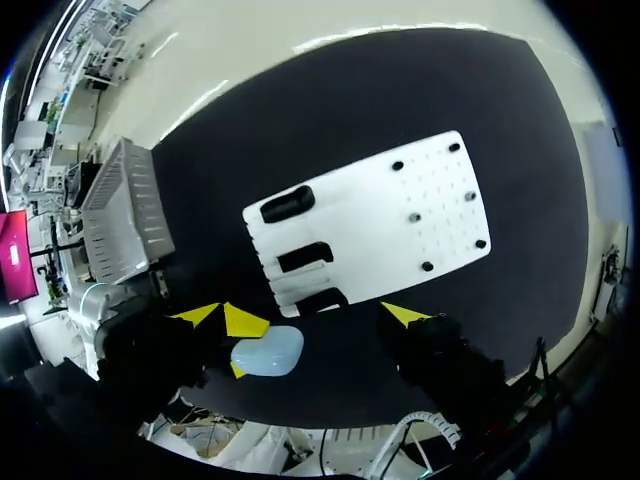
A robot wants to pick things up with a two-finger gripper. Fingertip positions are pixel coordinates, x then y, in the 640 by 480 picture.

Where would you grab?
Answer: [[468, 182], [472, 209]]

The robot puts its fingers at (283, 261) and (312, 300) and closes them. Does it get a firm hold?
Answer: No

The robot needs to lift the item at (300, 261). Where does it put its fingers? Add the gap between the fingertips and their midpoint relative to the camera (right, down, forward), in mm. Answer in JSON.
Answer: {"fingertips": [[302, 236], [314, 270]], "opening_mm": 43, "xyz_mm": [0, 23, 247]}

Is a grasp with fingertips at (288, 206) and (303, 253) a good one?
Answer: No

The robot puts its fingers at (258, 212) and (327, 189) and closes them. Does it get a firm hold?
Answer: Yes

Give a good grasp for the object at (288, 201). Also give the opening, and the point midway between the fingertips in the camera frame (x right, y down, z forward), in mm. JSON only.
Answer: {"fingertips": [[285, 186], [298, 225]], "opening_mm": 48, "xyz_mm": [-18, -32, 242]}

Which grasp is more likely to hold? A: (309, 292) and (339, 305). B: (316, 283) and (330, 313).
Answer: B

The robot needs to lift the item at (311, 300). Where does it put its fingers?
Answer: [[318, 284], [329, 312]]

